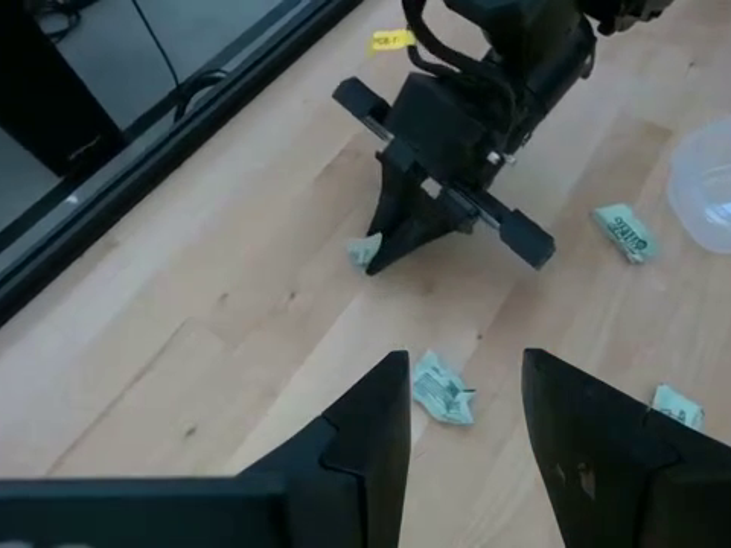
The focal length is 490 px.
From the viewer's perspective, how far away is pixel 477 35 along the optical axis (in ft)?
1.593

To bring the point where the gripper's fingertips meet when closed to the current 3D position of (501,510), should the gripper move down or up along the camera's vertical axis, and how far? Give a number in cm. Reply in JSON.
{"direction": "down", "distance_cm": 11.5}

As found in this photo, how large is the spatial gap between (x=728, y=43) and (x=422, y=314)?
412 mm

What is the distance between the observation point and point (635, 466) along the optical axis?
5.8cm

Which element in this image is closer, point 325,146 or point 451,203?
point 451,203

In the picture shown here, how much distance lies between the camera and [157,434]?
32.3 centimetres

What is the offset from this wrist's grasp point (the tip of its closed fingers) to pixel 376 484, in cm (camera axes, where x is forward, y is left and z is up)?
(-4.1, 2.0, -0.9)

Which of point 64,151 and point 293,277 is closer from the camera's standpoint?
point 293,277

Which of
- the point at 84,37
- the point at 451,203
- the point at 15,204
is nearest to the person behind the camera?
the point at 451,203

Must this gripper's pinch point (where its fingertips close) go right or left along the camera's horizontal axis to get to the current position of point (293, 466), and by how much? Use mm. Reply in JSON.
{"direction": "left", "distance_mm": 30}

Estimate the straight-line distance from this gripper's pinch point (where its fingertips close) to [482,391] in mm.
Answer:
214

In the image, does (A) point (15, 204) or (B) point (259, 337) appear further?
(A) point (15, 204)

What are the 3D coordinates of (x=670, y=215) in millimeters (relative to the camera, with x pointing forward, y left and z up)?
(354, -233, 45)

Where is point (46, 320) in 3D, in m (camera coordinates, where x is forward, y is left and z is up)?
(0.377, 0.228, -0.033)

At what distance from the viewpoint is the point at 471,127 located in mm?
269

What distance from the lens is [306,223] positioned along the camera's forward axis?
1.289 ft

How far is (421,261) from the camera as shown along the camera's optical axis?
362mm

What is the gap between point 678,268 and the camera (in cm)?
33.1

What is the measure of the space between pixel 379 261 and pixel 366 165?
0.112m

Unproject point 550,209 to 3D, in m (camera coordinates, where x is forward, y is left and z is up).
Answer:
(0.371, -0.144, 0.050)

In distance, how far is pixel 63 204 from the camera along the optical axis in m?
1.626

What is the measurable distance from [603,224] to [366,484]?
352mm

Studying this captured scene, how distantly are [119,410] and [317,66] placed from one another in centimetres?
34.7

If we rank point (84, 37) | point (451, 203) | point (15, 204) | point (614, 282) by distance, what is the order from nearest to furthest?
point (451, 203), point (614, 282), point (15, 204), point (84, 37)

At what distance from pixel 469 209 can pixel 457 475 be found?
15.9 cm

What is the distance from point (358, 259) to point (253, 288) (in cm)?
7.9

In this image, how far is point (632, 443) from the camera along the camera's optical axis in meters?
0.061
